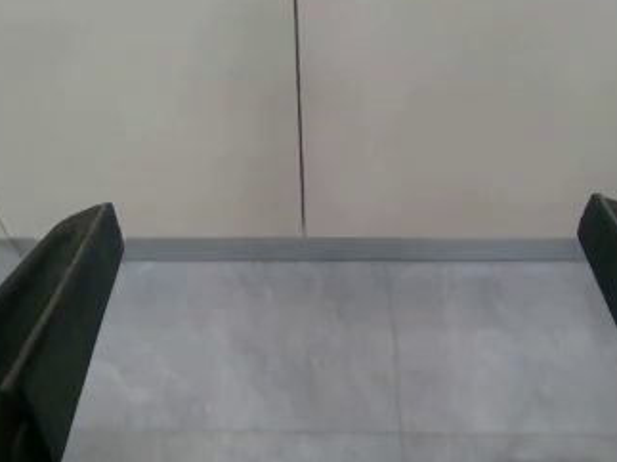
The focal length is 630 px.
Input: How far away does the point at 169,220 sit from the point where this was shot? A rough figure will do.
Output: 0.85 metres
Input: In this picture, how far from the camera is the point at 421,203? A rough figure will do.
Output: 0.82 metres
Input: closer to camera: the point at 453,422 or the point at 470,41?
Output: the point at 470,41
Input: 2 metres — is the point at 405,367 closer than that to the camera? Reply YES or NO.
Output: YES
